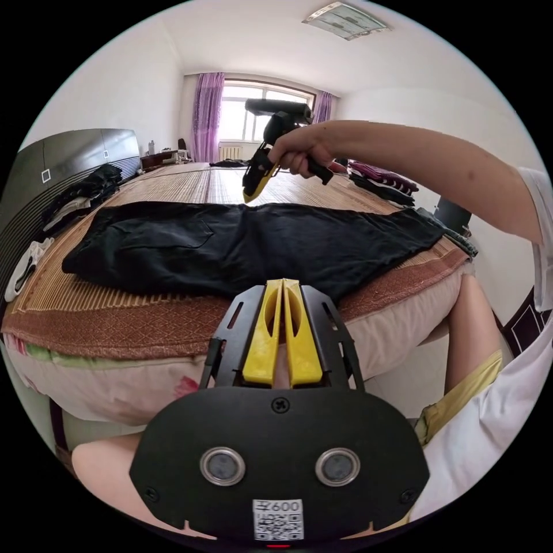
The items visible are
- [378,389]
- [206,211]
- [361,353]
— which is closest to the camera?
[361,353]

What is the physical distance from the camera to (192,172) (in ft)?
3.843

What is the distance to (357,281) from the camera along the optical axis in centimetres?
31.6

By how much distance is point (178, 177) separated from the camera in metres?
1.015

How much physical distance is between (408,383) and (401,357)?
983 mm

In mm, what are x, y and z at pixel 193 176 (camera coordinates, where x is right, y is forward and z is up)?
(-689, 1035, 839)

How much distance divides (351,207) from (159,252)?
0.905 metres

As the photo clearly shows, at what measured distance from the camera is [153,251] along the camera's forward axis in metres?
0.263

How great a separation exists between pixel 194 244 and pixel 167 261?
0.267ft

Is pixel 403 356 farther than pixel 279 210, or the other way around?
pixel 279 210

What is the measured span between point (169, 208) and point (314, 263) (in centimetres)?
48.3

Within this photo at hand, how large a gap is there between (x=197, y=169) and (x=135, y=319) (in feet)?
5.622

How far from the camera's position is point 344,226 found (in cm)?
53.8

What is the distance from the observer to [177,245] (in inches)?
11.48

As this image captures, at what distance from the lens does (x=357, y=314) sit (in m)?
0.280

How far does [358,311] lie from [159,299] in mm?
359

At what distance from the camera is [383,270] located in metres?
0.372

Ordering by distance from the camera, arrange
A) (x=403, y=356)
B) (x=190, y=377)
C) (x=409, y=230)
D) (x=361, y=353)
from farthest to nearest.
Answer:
(x=409, y=230) → (x=403, y=356) → (x=361, y=353) → (x=190, y=377)

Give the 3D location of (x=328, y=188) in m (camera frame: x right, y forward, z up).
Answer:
(0.385, 1.111, 0.725)

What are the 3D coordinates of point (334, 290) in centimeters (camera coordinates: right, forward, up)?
(10.4, 29.3, -1.7)

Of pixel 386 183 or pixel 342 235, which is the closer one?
pixel 342 235

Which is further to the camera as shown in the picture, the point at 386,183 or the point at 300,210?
the point at 386,183

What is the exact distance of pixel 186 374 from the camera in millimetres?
174
